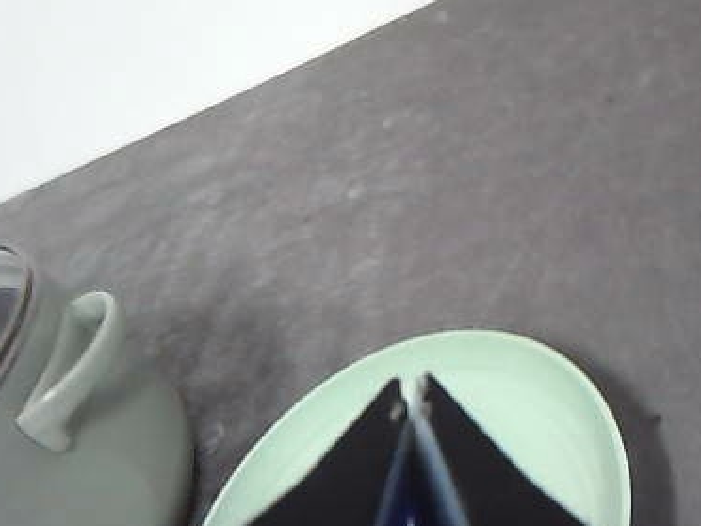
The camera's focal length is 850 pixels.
How far does the camera sit from the spot at (334,0)?
(A) 44 centimeters
(B) 81 centimeters
(B)
Is the spot at (455,82) more than 40 centimeters from where the picture was taken?
(A) No
(B) Yes
(B)
Is the distance from the camera to the spot at (328,362) smaller than the distance from the camera to the spot at (31,387)?
(A) No
(B) Yes
(A)
How far apart, point to point, are the spot at (328,362) and the spot at (413,334)?
(A) 9 centimeters
(B) 5 centimeters
(B)
